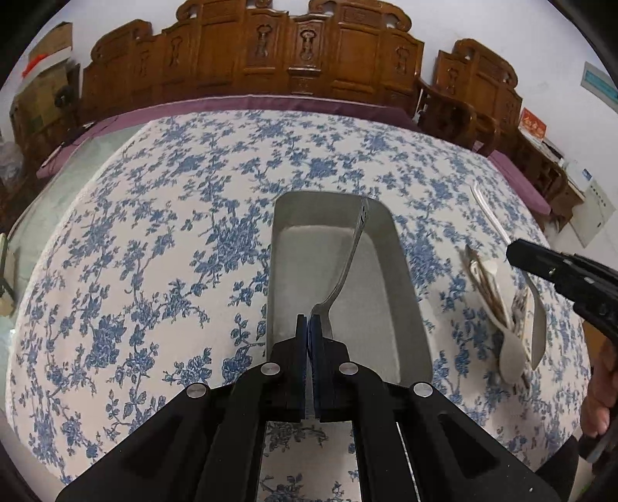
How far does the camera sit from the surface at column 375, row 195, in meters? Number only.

0.342

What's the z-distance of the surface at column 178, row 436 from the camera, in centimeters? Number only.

4.5

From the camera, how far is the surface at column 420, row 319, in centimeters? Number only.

18.1

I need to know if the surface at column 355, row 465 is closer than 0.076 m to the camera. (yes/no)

No

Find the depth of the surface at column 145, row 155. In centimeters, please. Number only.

37.1

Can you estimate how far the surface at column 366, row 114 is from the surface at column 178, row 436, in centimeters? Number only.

112.2

